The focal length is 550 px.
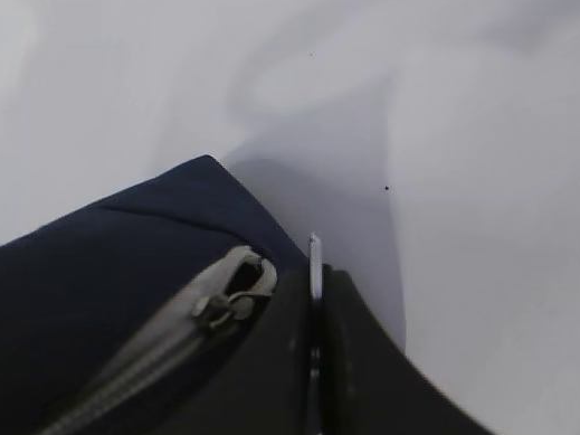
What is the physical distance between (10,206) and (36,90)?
0.069 metres

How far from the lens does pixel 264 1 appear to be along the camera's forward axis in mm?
267

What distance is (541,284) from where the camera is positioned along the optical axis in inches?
8.64

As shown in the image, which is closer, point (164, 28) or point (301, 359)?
point (301, 359)

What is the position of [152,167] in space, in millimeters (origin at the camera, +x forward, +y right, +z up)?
(296, -73, 27)

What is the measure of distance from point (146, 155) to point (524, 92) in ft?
0.624

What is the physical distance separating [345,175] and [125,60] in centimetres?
14.2

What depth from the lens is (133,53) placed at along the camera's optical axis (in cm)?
29.9

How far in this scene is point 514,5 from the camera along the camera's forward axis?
0.224 meters

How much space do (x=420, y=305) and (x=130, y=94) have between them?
188 mm

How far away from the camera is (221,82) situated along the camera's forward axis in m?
0.278

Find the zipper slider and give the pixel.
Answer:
(221,308)

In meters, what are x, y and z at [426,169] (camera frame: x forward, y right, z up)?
(0.236, 0.060, 0.021)

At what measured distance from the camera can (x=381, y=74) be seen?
24.4 cm

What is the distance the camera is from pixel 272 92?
0.266 m

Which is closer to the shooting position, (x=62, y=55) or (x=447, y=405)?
(x=447, y=405)

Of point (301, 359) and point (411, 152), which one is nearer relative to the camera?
point (301, 359)

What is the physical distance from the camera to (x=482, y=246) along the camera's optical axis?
0.752 feet
